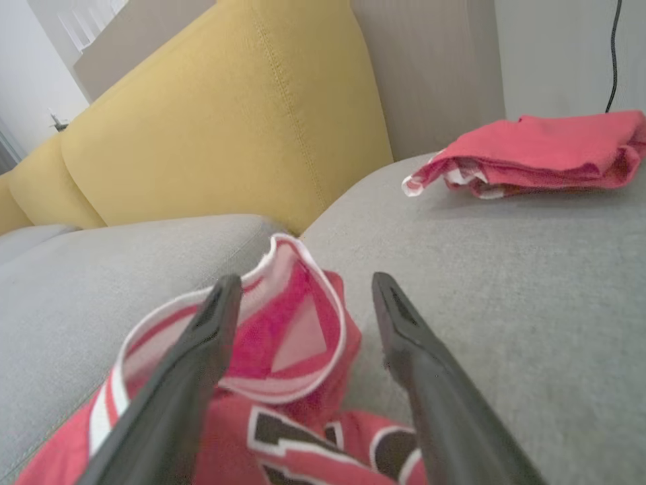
* **the surface at (x=198, y=236) or the surface at (x=545, y=210) in front:** The surface at (x=545, y=210).
* **distance from the backrest @ (x=224, y=120) to the surface at (x=54, y=347):** 42.9 centimetres.
* **the surface at (x=54, y=347) depth value:** 37.5 centimetres.
* **camera-to-backrest @ (x=224, y=120) distance:** 57.7 centimetres.
* **the surface at (x=418, y=245) distance from lens:** 26.6 centimetres.
* **measured depth of the surface at (x=89, y=335):** 38.0 centimetres.
* **the surface at (x=237, y=129) distance from viewpoint:** 57.0 centimetres.
* **lens-to-surface at (x=81, y=275) distance:** 55.1 centimetres.
